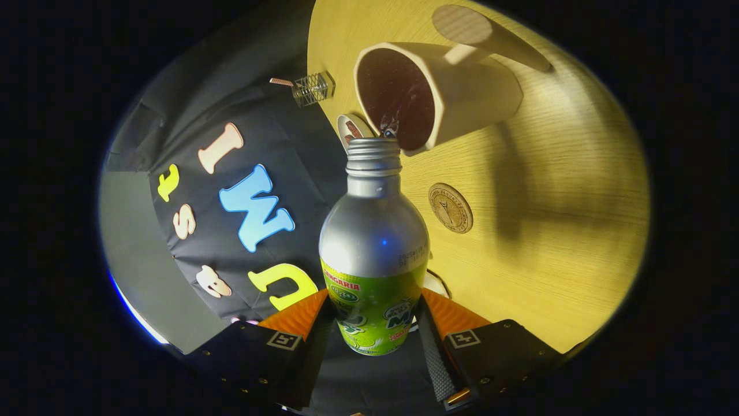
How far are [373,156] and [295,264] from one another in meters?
0.796

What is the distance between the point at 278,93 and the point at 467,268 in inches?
40.94

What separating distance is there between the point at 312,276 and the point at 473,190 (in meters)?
0.760

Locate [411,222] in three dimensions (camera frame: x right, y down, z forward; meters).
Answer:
(0.018, 0.004, 0.095)

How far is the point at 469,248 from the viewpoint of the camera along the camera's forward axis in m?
0.323

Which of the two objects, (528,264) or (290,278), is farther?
(290,278)

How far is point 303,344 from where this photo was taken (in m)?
0.067

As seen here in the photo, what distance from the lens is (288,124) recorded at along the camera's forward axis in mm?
650

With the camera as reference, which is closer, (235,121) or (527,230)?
(527,230)

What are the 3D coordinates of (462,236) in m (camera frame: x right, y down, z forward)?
(0.161, 0.043, 0.324)

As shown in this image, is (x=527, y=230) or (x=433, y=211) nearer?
(x=527, y=230)

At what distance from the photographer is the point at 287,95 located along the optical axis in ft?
2.025

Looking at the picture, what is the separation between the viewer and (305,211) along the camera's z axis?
721 mm

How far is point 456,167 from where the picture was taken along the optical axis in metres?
0.237

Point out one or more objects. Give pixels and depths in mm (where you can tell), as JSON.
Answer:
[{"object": "cup", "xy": [456, 95], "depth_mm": 71}, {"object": "round coaster", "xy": [451, 208], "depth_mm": 297}, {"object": "bottle", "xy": [374, 254], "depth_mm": 85}, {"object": "table", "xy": [566, 242]}]

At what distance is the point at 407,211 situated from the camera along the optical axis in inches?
3.79

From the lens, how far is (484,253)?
290 mm

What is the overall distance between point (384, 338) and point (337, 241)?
0.324ft
